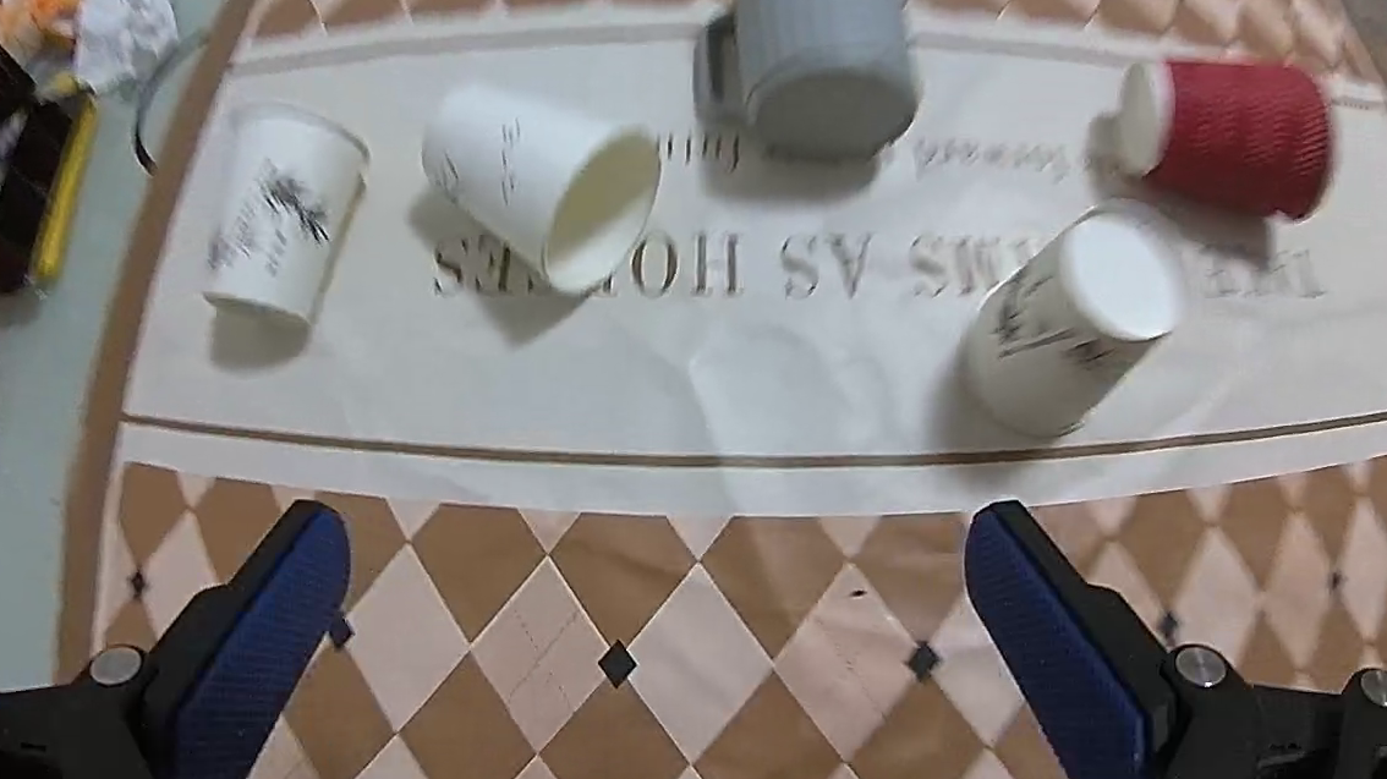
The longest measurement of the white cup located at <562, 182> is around 0.10 m.
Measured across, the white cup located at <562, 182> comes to 0.06 m.
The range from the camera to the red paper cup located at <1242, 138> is 0.28 m.
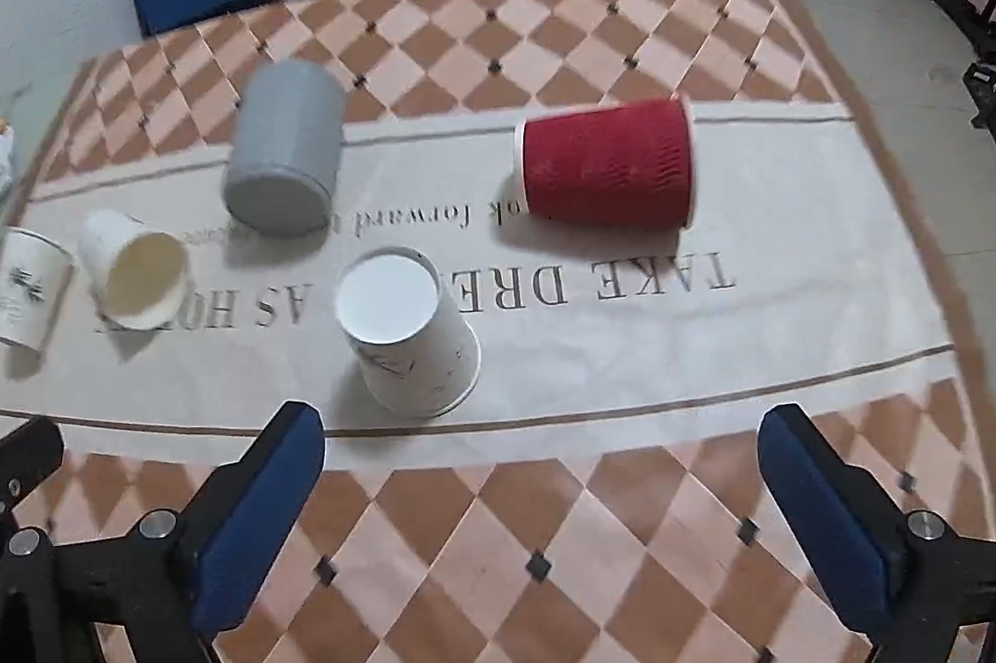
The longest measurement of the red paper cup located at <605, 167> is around 0.10 m.
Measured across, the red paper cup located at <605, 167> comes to 0.07 m.
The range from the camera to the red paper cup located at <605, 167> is 0.32 m.
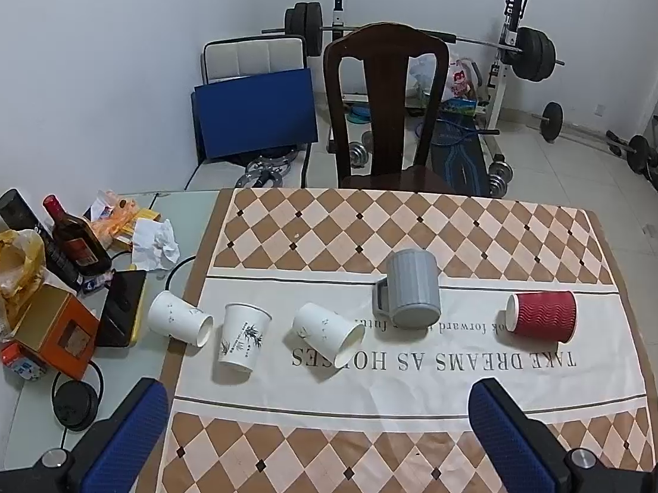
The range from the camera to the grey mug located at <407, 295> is 0.52 m.
